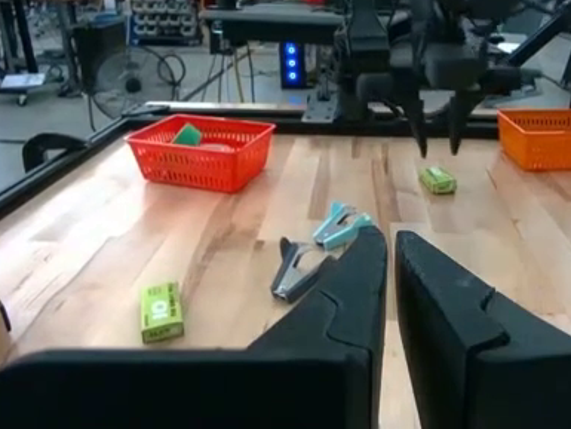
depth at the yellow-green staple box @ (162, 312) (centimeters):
34
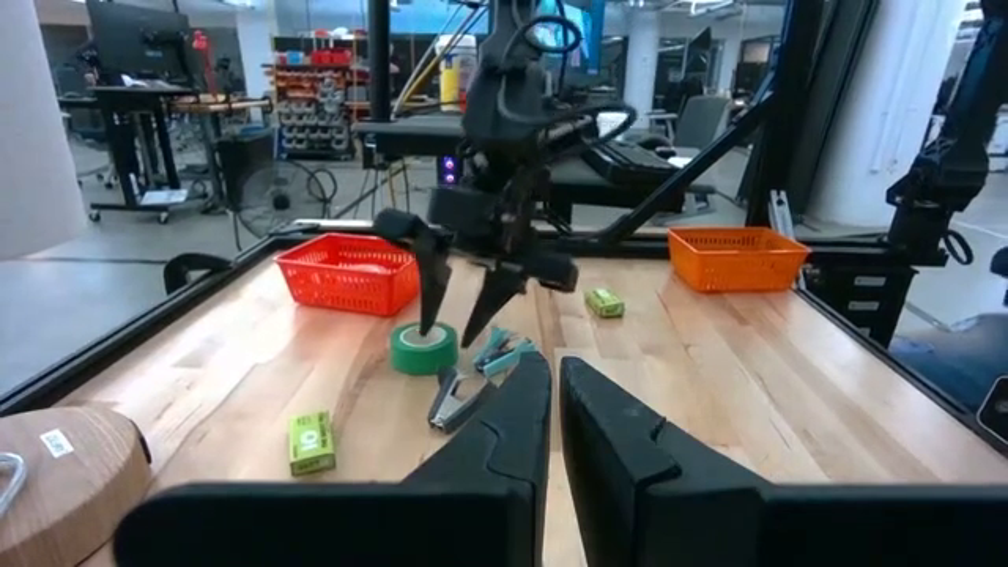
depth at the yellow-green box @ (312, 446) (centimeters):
34
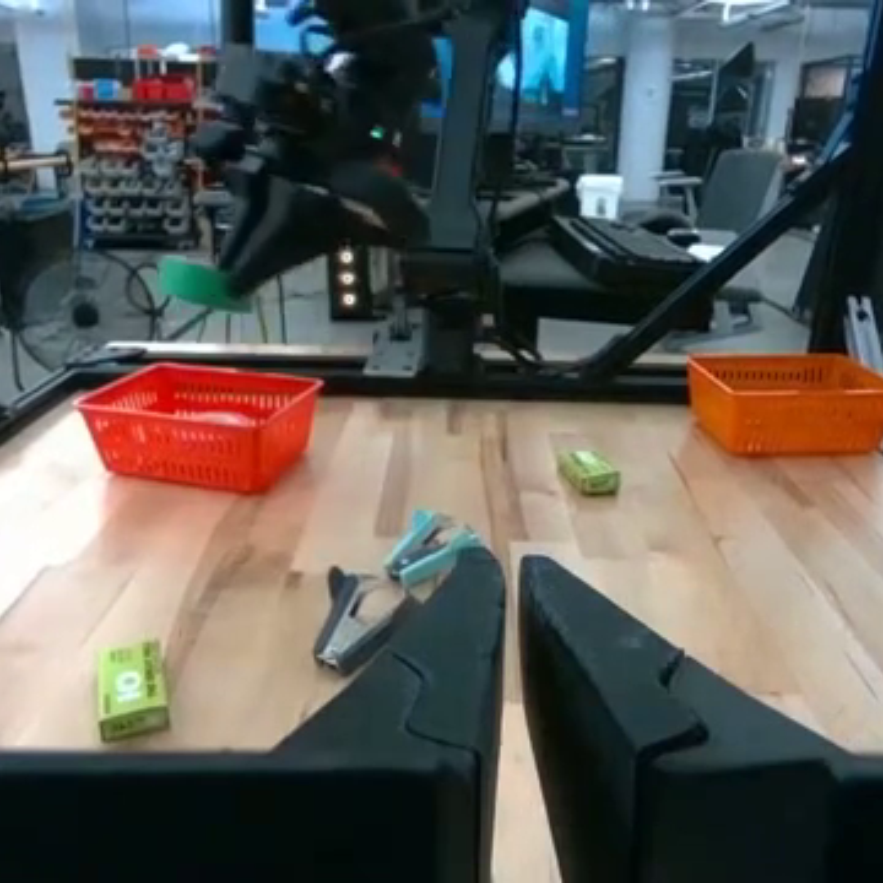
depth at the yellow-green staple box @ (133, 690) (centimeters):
34
